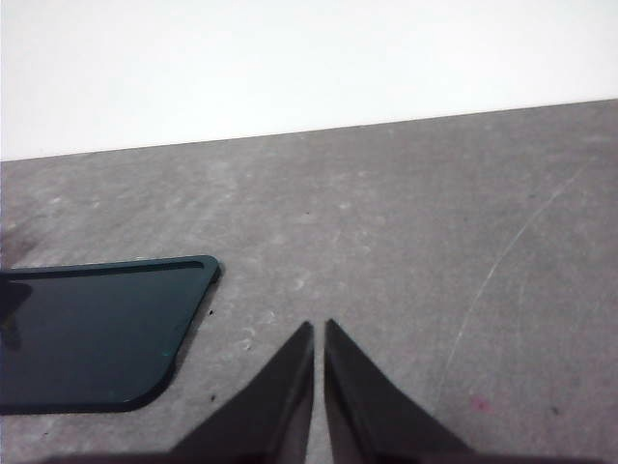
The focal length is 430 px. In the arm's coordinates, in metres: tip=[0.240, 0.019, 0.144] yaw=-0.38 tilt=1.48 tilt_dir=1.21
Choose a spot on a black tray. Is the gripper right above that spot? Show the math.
Black tray: at (96, 333)
Going straight down, the gripper lands: below the image
Error right in the image: about -0.194 m
Error up in the image: about 0.167 m
Image right, in the arm's axes = (cos(yaw), sin(yaw)) = (cos(-0.38), sin(-0.38)) = (0.929, -0.371)
Image up, in the arm's axes = (-sin(yaw), cos(yaw)) = (0.371, 0.929)
Move = error right * image right + error up * image up = -0.194 * (0.929, -0.371) + 0.167 * (0.371, 0.929) = (-0.118, 0.227) m
New position = tip + move = (0.240, 0.019) + (-0.118, 0.227) = (0.122, 0.246) m
Length of the move = sqrt((-0.118)^2 + 0.227^2) = 0.256 m
Lined up (within 0.02 m)? 0.256 >= 0.02, so no
